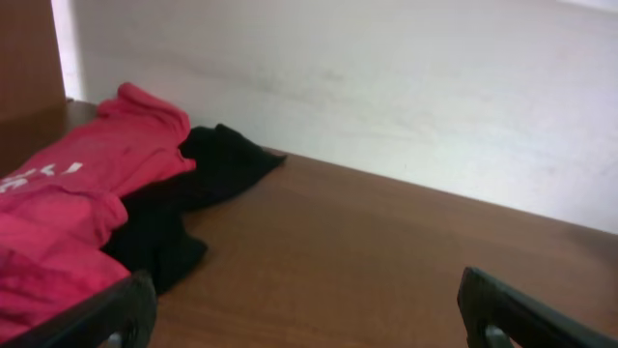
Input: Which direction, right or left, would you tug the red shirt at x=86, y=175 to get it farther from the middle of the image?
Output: left
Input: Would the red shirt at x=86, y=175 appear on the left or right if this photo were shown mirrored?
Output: right
